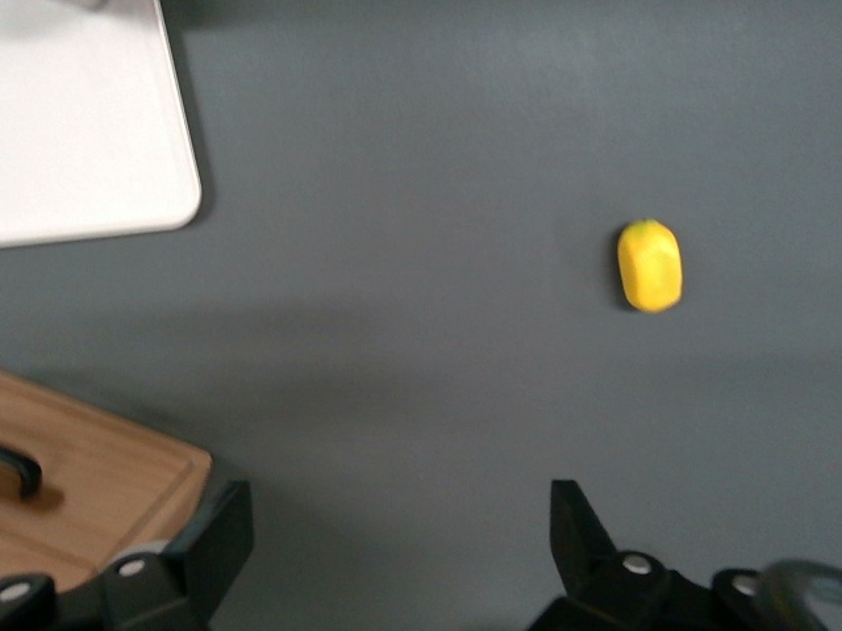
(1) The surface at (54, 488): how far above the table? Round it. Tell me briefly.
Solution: Relative to the table, the height of the surface at (54, 488) is 12 cm.
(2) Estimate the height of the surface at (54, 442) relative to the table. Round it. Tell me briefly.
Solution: Measured up from the table, the surface at (54, 442) is at 7 cm.
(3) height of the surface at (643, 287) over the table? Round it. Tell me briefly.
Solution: Measured up from the table, the surface at (643, 287) is at 4 cm.
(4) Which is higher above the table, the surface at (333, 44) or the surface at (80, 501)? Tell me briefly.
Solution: Of the surface at (333, 44) and the surface at (80, 501), the surface at (80, 501) is higher.
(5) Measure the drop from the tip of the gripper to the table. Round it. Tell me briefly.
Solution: The tool tip's height over the table is 34 cm.
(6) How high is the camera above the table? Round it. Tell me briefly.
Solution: The lens's height over the table is 47 cm.
